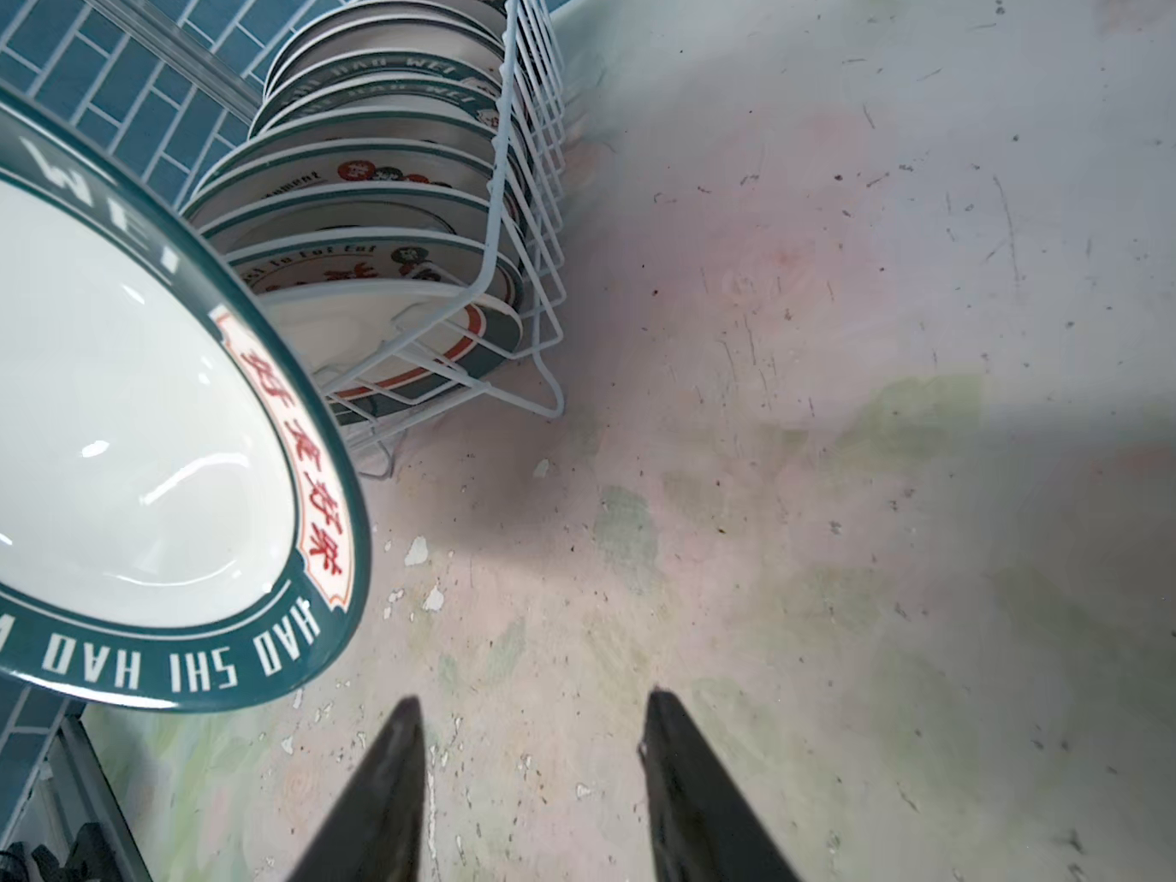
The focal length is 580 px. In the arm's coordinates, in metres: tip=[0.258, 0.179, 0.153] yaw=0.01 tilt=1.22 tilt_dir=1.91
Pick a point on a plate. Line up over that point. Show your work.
Plate: at (26, 423)
Where the gripper would land: (822, 776)
Error right in the picture ≈ -0.121 m
Error up in the picture ≈ 0.074 m
Picture right, in the arm's axes = (cos(yaw), sin(yaw)) = (cos(0.01), sin(0.01)) = (1.000, 0.010)
Picture up, in the arm's axes = (-sin(yaw), cos(yaw)) = (-0.010, 1.000)
Move = error right × picture right + error up × picture up = -0.121 × (1.000, 0.010) + 0.074 × (-0.010, 1.000) = (-0.122, 0.073) m
New position = tip + move = (0.258, 0.179) + (-0.122, 0.073) = (0.136, 0.252) m
Length of the move = √((-0.122)² + 0.073²) = 0.142 m
Lined up to begin with (within 0.02 m)? 0.142 ≥ 0.02, so no
